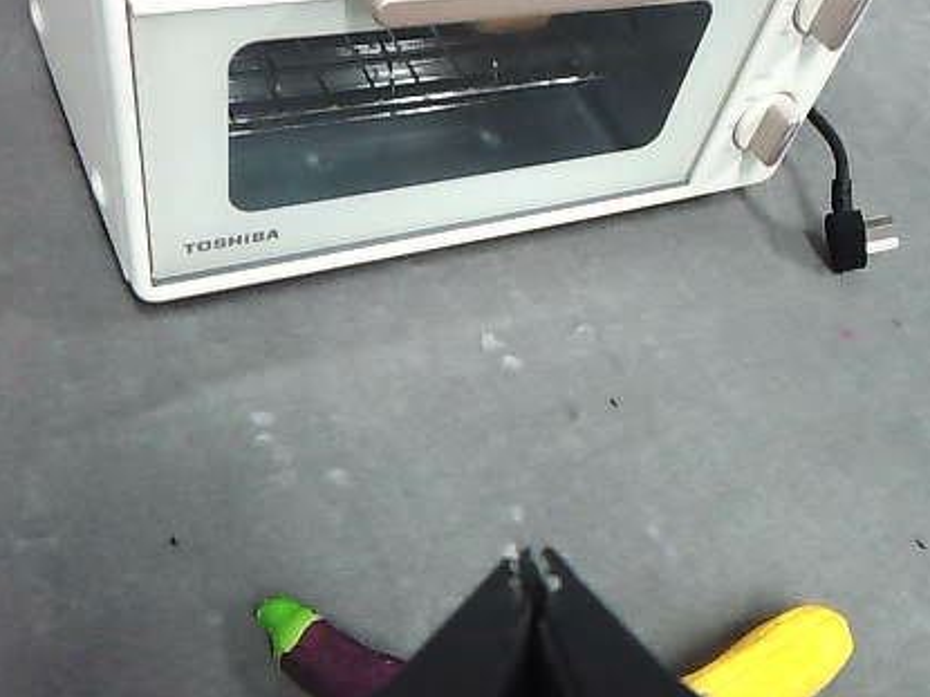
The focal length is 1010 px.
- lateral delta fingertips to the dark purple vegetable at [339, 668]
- About 7.2 centimeters to the left, I think.
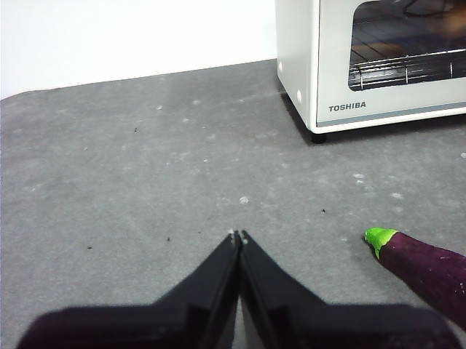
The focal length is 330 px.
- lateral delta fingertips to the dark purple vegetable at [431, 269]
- About 12.4 centimeters to the right, I think.
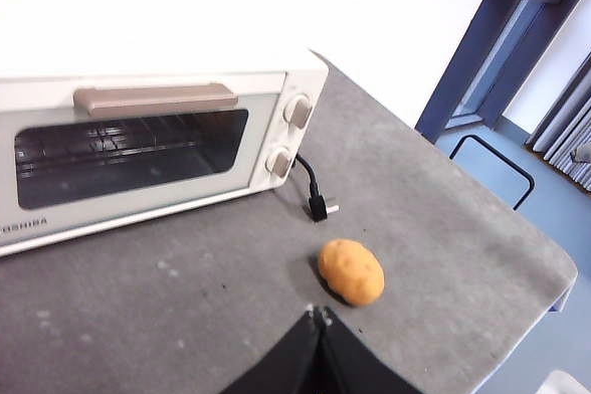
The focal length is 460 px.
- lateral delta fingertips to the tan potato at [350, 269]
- About 3.5 centimeters to the right, I think.
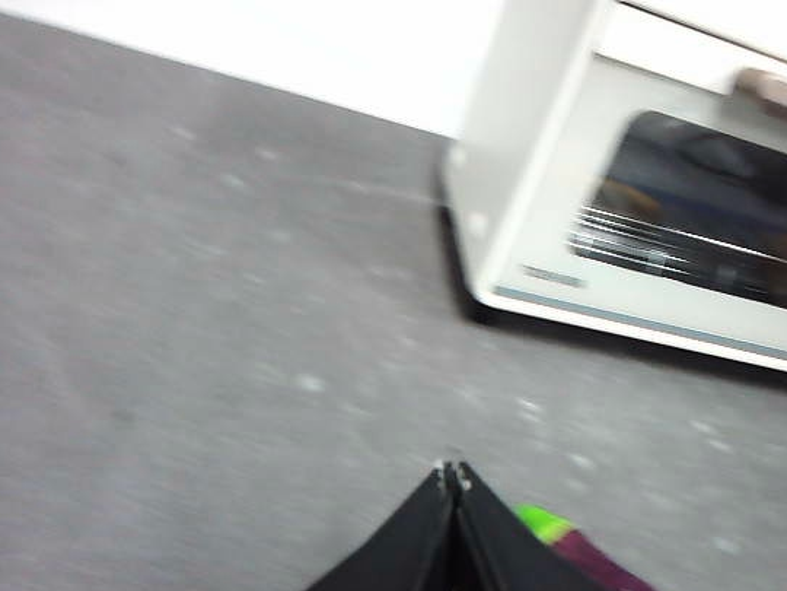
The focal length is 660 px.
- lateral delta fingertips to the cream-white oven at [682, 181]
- About 12.6 centimeters to the right, I think.
